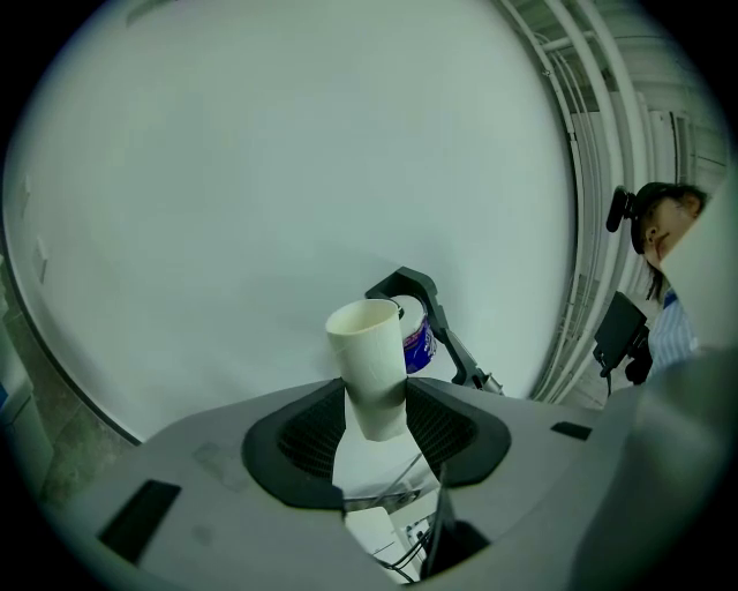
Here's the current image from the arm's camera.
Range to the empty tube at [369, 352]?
97 mm.
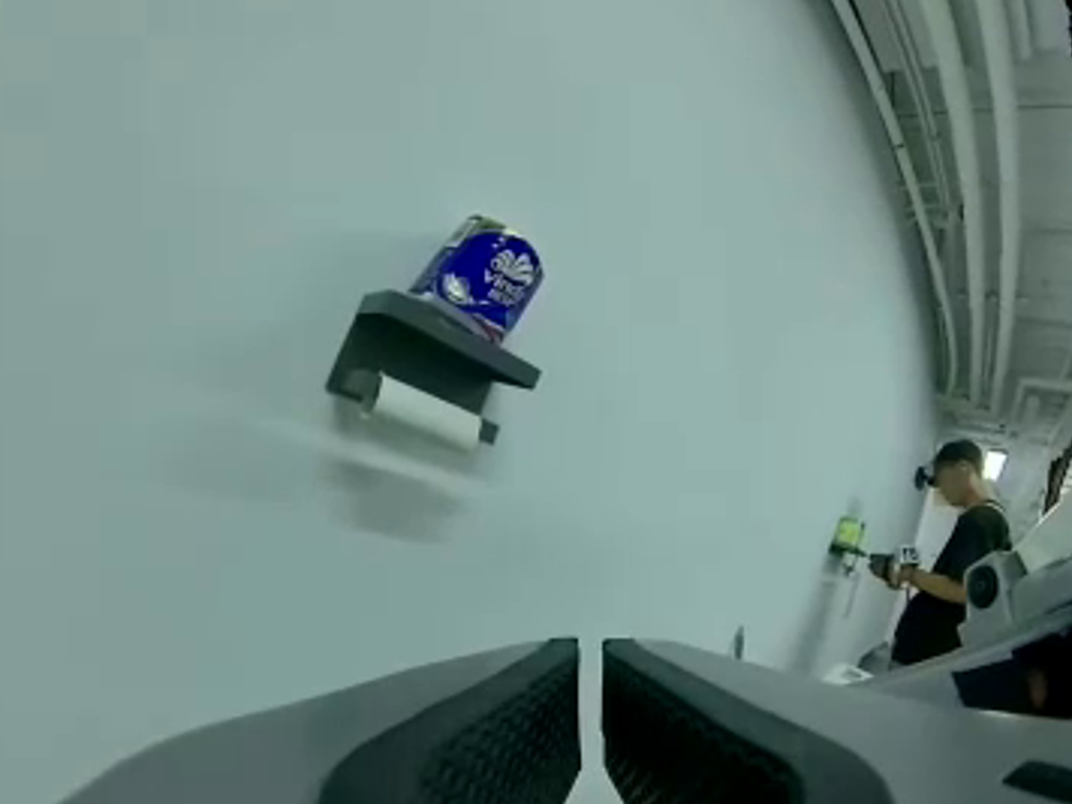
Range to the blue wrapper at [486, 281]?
387 mm.
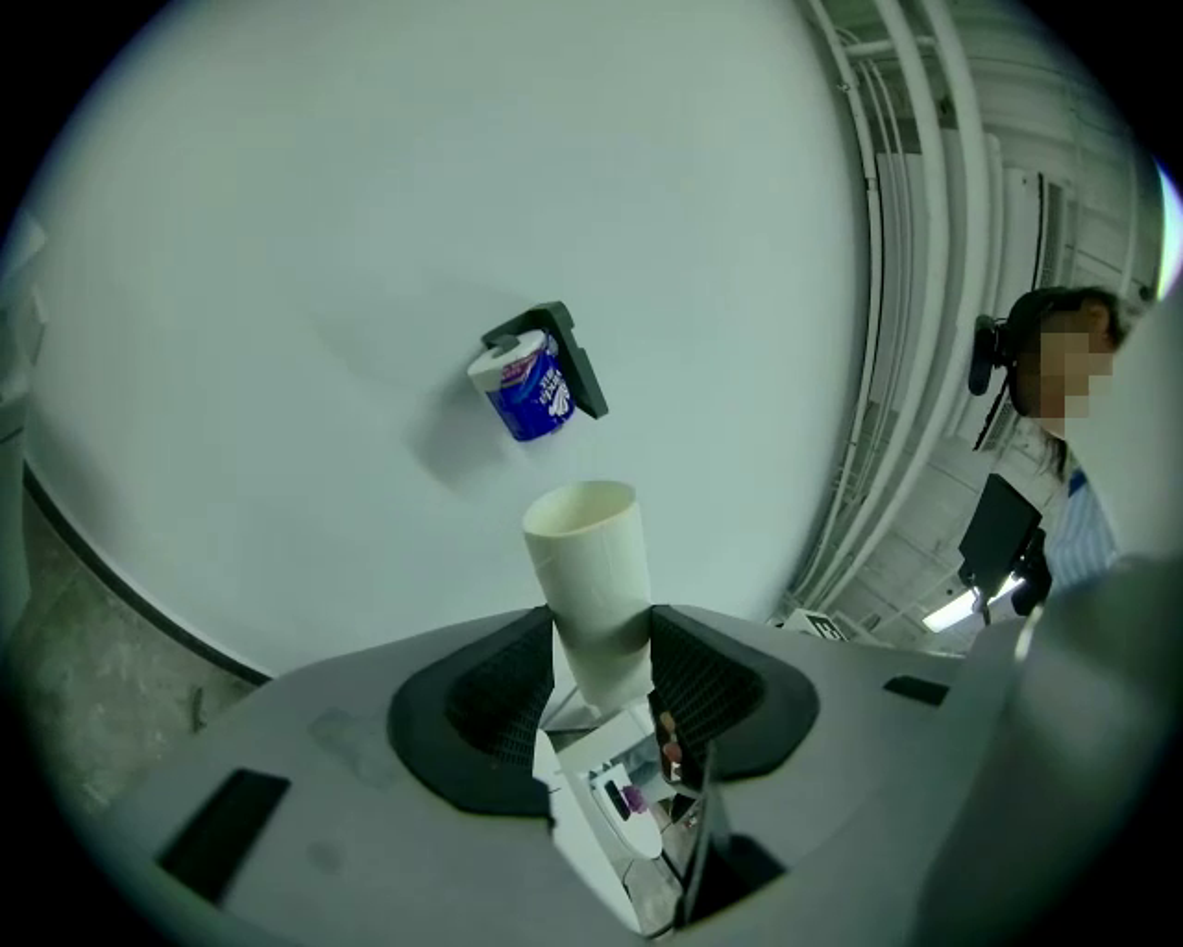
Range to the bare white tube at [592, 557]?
82 mm.
